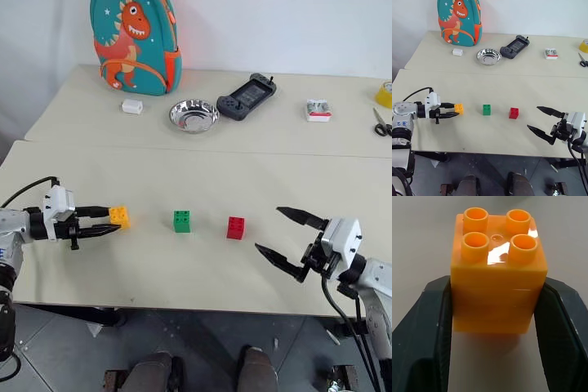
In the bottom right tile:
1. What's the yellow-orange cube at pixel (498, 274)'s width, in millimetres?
31 millimetres
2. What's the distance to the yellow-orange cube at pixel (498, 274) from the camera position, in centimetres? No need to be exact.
8 centimetres
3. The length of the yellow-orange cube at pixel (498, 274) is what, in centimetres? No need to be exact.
5 centimetres
